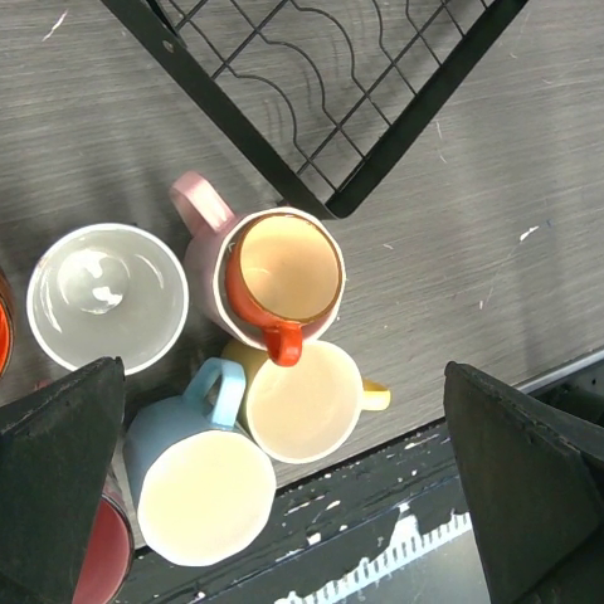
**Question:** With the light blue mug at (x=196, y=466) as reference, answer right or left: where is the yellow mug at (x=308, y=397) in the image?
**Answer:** right

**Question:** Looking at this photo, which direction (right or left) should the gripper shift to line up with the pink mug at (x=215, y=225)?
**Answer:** left

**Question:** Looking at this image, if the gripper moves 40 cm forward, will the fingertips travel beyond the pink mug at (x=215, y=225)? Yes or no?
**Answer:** yes

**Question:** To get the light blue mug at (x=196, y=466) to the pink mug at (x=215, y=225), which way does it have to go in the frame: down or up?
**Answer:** up

